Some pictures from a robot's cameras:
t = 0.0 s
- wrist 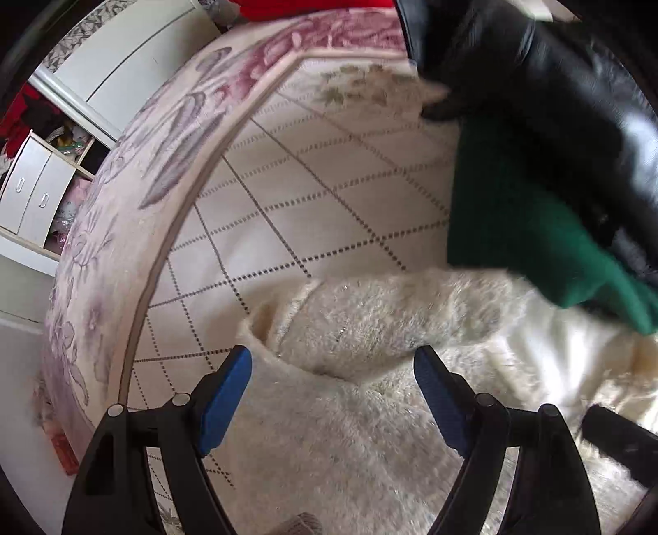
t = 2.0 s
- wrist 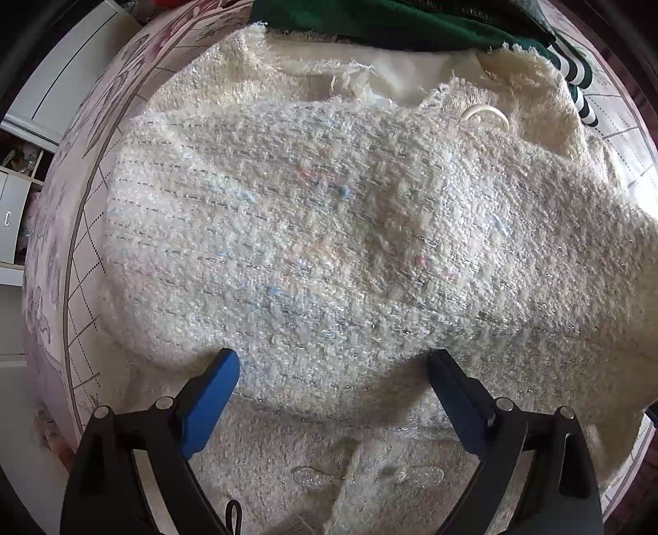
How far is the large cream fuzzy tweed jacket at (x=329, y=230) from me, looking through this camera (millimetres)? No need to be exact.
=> About 99 mm
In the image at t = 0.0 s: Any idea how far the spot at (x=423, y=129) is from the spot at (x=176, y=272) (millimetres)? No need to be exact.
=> About 268 mm
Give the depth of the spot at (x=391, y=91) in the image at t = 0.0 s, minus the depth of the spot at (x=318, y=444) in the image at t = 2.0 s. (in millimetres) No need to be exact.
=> 111 mm
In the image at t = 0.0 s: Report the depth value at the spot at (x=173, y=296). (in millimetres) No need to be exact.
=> About 203 mm
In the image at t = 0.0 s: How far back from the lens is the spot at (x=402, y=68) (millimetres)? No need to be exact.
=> About 229 mm
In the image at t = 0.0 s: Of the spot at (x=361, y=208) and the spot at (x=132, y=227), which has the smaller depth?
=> The spot at (x=361, y=208)
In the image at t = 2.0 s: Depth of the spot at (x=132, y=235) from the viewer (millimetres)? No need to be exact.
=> About 112 mm
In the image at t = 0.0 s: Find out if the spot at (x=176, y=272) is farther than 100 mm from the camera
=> Yes
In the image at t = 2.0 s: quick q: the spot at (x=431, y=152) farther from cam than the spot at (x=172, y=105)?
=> No
